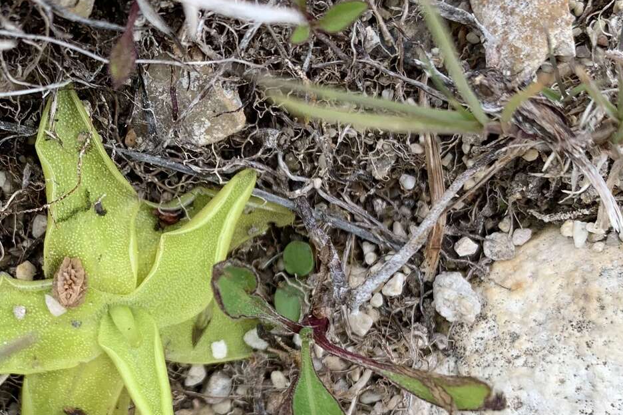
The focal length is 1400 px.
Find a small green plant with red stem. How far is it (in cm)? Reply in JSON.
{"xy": [314, 397], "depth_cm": 20.4}
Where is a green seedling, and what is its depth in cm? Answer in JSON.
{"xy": [102, 318], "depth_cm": 20.7}
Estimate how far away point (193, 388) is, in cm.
22.2
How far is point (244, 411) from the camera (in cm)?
22.2
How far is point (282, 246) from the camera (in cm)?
22.0
